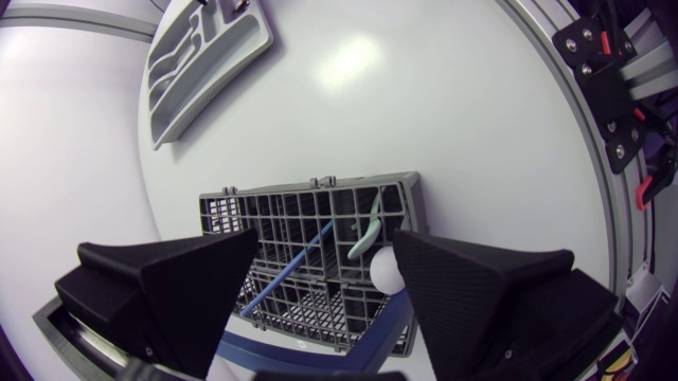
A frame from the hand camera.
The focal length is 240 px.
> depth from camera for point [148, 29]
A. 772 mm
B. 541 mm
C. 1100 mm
B
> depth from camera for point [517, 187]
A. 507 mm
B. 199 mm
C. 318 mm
B
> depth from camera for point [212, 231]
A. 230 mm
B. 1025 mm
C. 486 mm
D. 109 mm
A
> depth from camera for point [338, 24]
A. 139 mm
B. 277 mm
B
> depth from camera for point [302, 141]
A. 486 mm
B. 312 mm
B
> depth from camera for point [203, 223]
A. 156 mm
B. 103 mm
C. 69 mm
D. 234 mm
D
